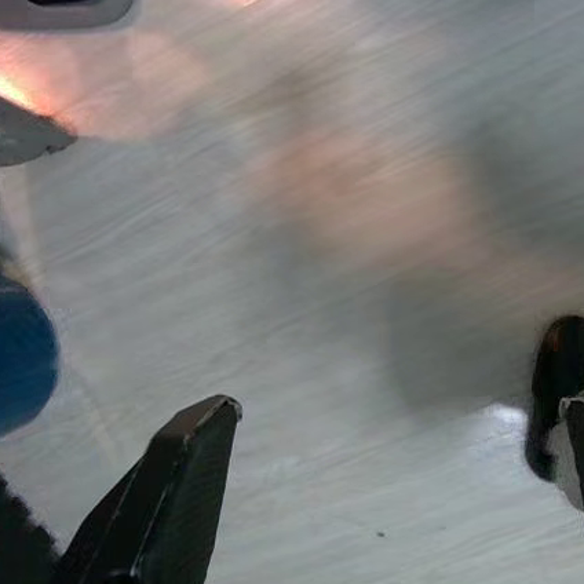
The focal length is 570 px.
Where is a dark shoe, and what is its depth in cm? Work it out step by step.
Location: (570, 350)
Opposite edges: (537, 475), (580, 316)
Span in the image = √((580 − 537)² + (475 − 316)²) = 165 px
Real span ≈ 19.4 cm
Distance from the camera = focal length × real span ÷ span in the image = 570 × 19.4 ÷ 165 = 67.0 cm
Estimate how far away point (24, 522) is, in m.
0.770
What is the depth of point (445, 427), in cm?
67.0
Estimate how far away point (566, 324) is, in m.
0.624
